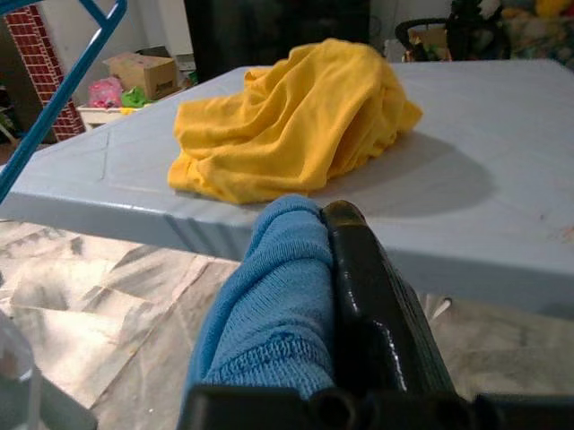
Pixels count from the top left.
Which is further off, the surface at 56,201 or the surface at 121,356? The surface at 121,356.
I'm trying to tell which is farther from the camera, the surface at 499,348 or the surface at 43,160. The farther one is the surface at 499,348.
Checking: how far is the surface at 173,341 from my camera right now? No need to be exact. Somewhere near 1100 millimetres.
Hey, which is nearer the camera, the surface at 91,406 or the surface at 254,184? The nearer one is the surface at 254,184.
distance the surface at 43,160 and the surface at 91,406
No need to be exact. I get 792 millimetres.
